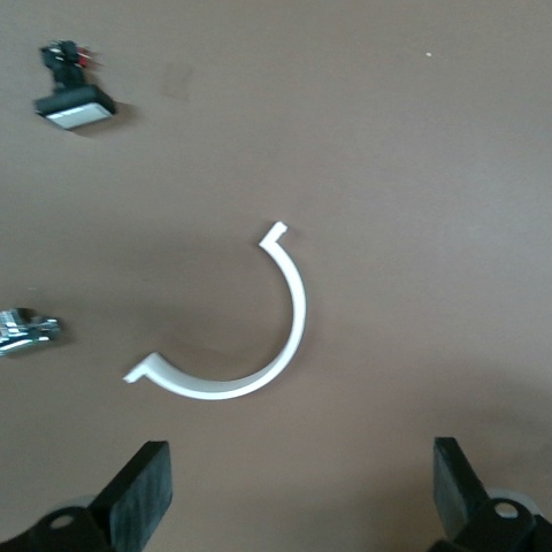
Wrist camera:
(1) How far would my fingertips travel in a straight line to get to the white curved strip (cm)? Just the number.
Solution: 27.1
